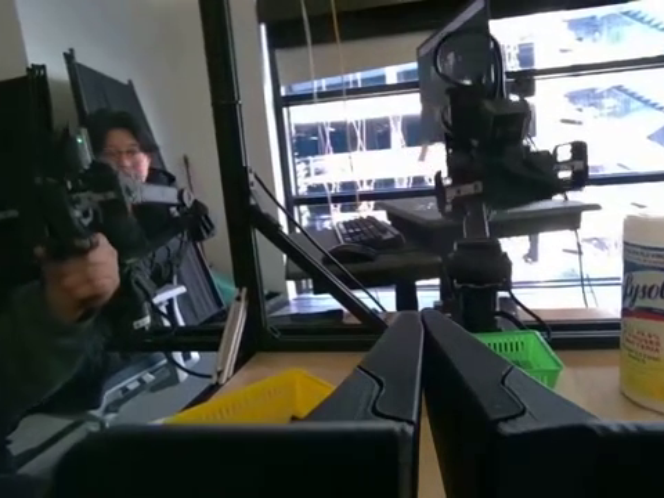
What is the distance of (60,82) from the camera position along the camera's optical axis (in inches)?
102.51

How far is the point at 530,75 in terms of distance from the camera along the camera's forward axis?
9.940 feet

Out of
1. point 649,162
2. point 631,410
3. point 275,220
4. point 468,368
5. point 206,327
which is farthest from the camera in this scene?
point 649,162

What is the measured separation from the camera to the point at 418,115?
3.195 meters

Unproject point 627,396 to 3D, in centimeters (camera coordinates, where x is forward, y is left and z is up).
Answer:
(47.3, -33.7, -16.9)

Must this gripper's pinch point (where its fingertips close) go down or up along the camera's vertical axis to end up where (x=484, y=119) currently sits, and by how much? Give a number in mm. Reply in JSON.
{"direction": "up", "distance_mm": 161}

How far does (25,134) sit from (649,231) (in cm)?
282.0

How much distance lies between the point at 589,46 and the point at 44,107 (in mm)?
3361

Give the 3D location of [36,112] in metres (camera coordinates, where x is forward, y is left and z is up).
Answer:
(2.468, 1.503, 0.700)

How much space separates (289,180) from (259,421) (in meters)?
3.205

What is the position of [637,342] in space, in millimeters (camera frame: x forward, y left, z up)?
(447, -329, -101)

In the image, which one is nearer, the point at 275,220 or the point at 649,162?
the point at 275,220

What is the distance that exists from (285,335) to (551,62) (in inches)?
123.08

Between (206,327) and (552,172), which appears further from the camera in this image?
(206,327)

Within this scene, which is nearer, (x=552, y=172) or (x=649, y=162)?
(x=552, y=172)

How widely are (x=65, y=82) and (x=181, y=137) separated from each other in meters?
0.858

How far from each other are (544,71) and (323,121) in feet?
5.402

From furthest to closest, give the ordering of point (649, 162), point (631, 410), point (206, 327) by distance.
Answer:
point (649, 162)
point (206, 327)
point (631, 410)

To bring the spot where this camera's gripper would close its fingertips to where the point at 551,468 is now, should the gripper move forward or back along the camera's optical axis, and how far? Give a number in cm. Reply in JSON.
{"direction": "back", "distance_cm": 6.6}

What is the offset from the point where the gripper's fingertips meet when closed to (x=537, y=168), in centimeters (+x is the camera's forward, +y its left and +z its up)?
(34.9, -19.6, 10.5)

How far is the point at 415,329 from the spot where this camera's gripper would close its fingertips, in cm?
1.9

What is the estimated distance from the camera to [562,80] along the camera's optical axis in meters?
3.003

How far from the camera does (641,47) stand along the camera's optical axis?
2803mm

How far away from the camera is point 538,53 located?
3.005 m

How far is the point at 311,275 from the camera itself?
2.306ft

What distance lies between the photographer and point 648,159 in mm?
2920

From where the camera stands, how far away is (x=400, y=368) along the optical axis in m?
0.072
